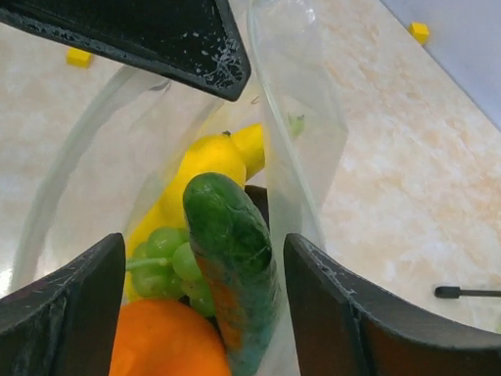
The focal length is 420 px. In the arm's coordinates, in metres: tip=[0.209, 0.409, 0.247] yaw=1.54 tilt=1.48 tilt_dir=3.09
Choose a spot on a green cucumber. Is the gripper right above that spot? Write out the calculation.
Green cucumber: pixel (226, 224)
Going straight down, the gripper lands at: (205, 242)
Offset right in the picture ~ 0.004 m
Offset up in the picture ~ 0.000 m
Picture right, in the arm's axes = (cos(yaw), sin(yaw)) = (cos(1.54), sin(1.54)) = (0.031, 1.000)
Picture up, in the arm's axes = (-sin(yaw), cos(yaw)) = (-1.000, 0.031)
Move = offset right * picture right + offset up * picture up = 0.004 * (0.031, 1.000) + 0.000 * (-1.000, 0.031) = (0.000, 0.004) m
New position = tip + move = (0.209, 0.409) + (0.000, 0.004) = (0.209, 0.413) m
Distance to move = sqrt(0.000**2 + 0.004**2) = 0.004 m
Lined up (within 0.02 m)? 0.004 < 0.02, so yes
